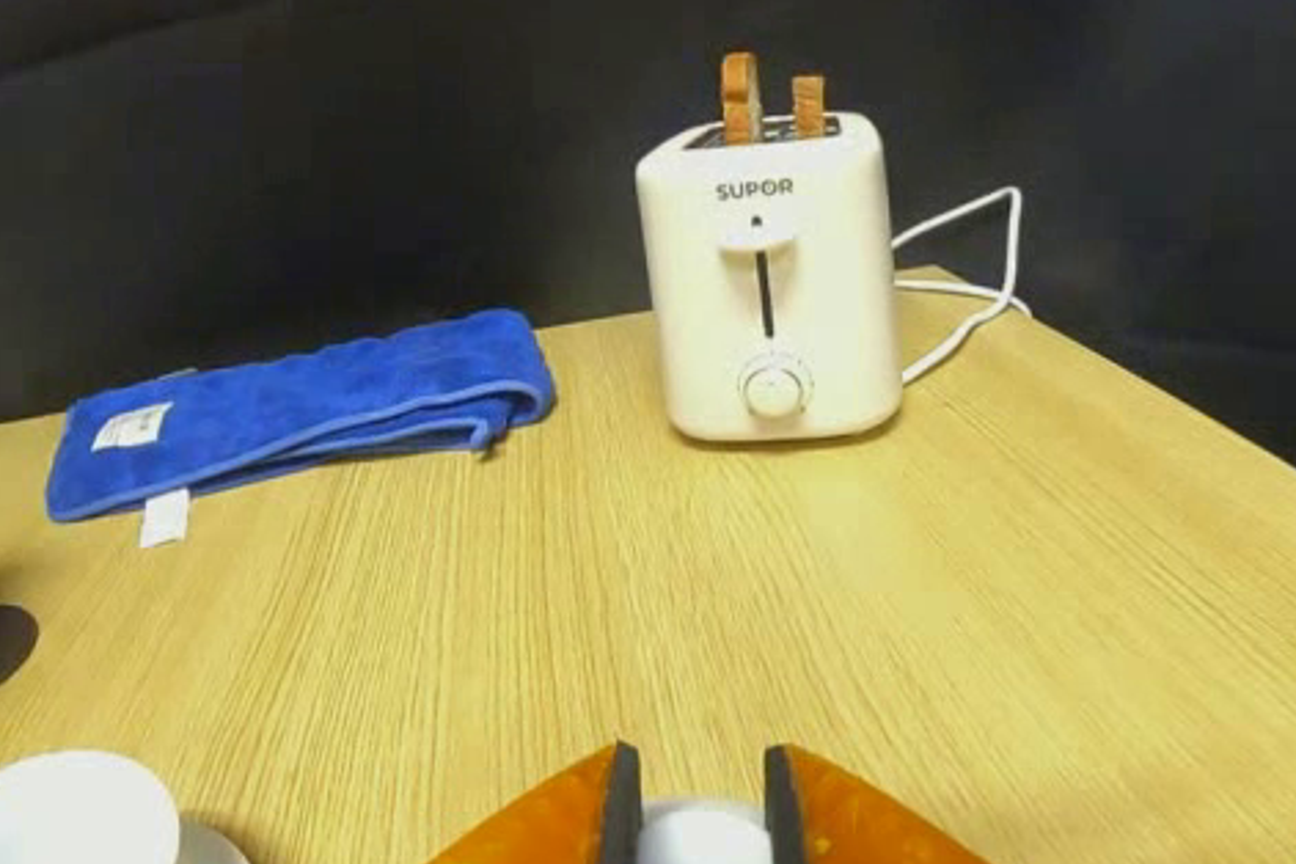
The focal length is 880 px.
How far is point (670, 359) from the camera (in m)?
0.466
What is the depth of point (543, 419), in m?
0.540
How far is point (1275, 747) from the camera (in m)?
0.195
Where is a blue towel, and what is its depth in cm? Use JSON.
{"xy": [430, 386], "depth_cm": 53.2}
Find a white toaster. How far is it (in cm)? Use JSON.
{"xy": [760, 207], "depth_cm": 40.6}
